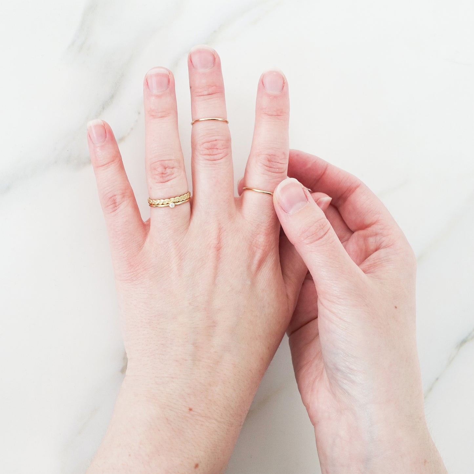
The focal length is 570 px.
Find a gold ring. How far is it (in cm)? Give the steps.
Location: (170, 201)
Edges: (148, 204), (190, 197)
Apparent size = sqrt((190 - 148)^2 + (204 - 197)^2) = 43 px
Actual size ≈ 2.0 cm
Depth = focal length * actual size / apparent size = 570 * 2.0 / 43 = 26.5 cm
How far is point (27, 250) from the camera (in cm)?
28.2
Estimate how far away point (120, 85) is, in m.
0.286
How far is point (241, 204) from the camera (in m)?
0.274
